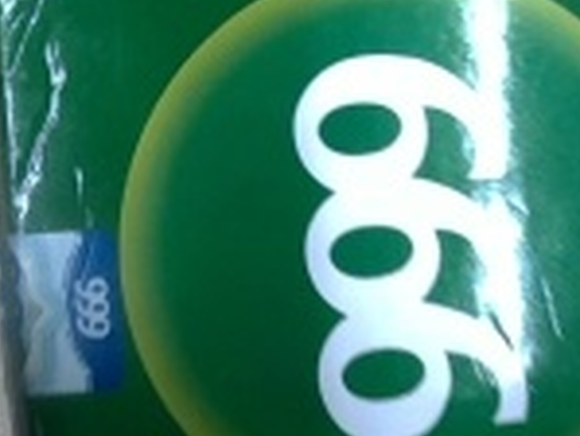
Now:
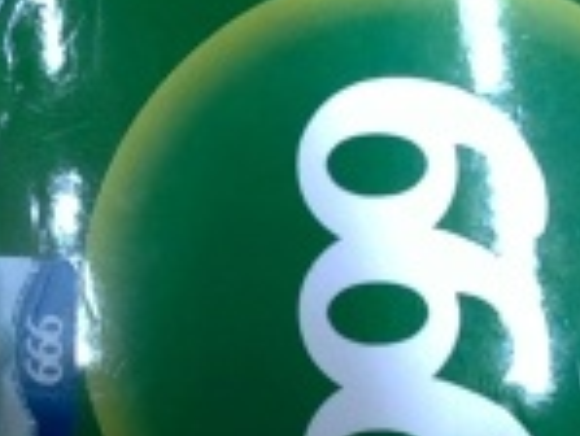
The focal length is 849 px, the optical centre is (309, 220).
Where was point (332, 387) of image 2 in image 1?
moved
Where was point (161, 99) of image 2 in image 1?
moved
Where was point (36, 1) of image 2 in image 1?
moved
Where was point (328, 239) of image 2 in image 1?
moved
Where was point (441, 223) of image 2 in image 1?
moved
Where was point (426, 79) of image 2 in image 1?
moved
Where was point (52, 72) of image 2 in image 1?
moved
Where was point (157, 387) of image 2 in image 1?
moved
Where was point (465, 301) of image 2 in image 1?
moved
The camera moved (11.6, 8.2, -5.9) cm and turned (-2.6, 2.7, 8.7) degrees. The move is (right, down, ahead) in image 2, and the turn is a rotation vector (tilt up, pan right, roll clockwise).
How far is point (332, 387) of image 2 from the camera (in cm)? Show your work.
Same point in image 1: it moved, so can't triangulate
Depth by eye ≈ 7.0 cm
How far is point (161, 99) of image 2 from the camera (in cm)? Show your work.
Same point in image 1: it moved, so can't triangulate
Depth by eye ≈ 6.9 cm
